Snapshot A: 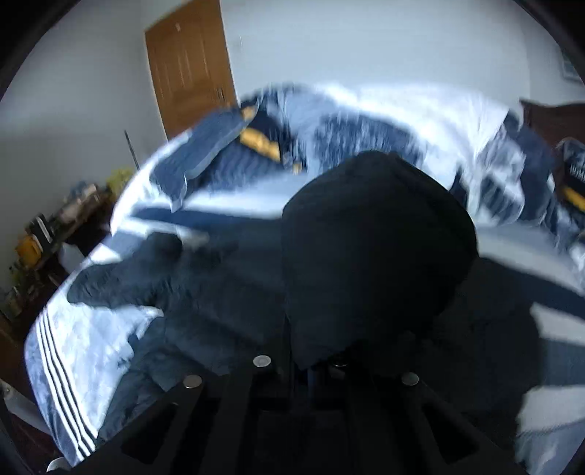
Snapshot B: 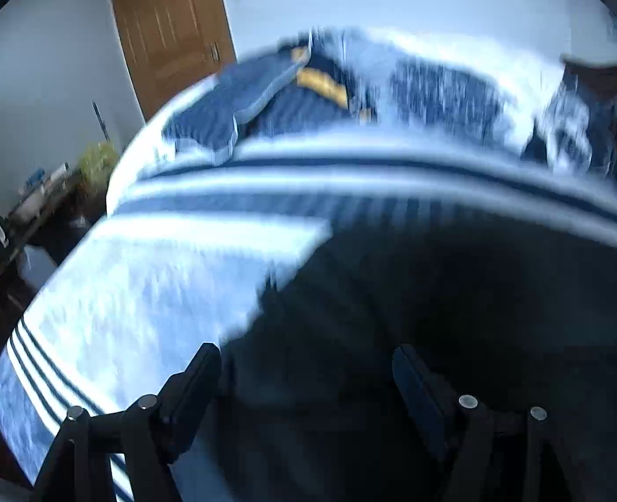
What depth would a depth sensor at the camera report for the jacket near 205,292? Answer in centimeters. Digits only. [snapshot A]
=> 29.8
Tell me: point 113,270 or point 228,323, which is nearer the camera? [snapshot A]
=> point 228,323
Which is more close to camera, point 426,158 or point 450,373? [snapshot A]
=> point 450,373
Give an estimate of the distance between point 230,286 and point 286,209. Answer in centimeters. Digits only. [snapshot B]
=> 15.5
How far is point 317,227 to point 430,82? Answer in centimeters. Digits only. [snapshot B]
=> 57.5
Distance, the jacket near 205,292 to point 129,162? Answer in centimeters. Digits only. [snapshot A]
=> 206.0
